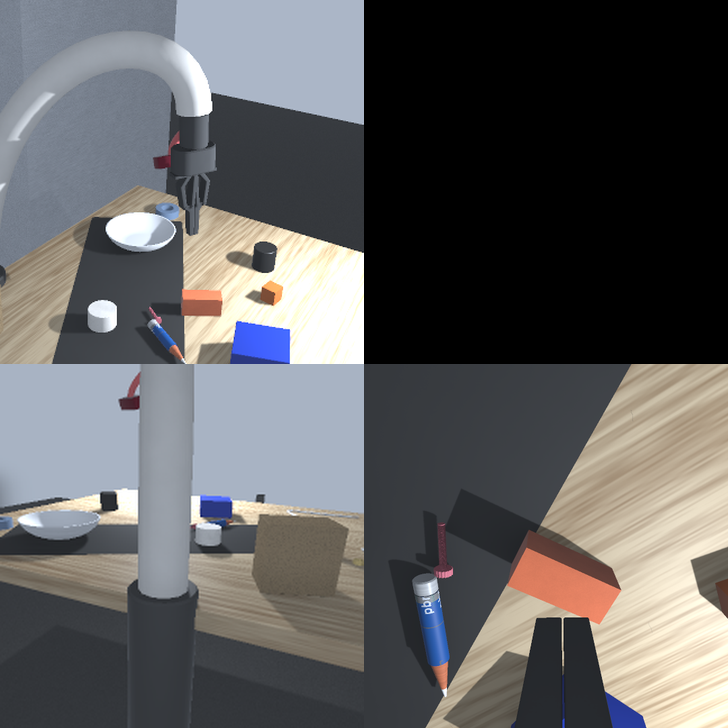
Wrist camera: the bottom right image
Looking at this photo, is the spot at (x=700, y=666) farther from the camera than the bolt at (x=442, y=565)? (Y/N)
Y
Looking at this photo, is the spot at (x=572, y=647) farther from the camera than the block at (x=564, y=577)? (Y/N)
N
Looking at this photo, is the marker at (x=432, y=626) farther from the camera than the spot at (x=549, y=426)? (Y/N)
Y
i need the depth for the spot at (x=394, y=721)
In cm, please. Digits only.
34.5
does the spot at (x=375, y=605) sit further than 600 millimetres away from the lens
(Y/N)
N
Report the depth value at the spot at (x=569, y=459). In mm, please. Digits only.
253
